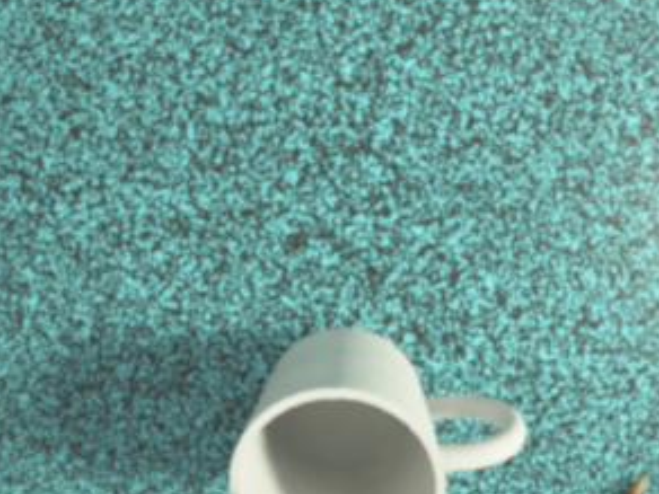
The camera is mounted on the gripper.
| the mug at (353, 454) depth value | 282 mm |
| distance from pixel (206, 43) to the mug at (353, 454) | 204 mm |
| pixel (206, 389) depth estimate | 287 mm |
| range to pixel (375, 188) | 275 mm |
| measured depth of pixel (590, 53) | 265 mm |
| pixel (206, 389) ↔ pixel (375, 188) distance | 123 mm |
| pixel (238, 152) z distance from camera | 277 mm |
